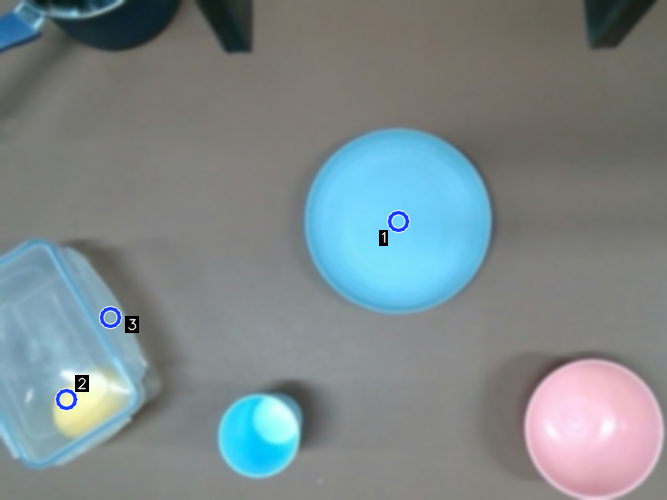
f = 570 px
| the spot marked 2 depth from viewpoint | 58.9 cm |
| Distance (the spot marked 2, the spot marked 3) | 9.0 cm |
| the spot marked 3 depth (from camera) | 60.2 cm |
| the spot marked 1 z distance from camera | 62.3 cm |
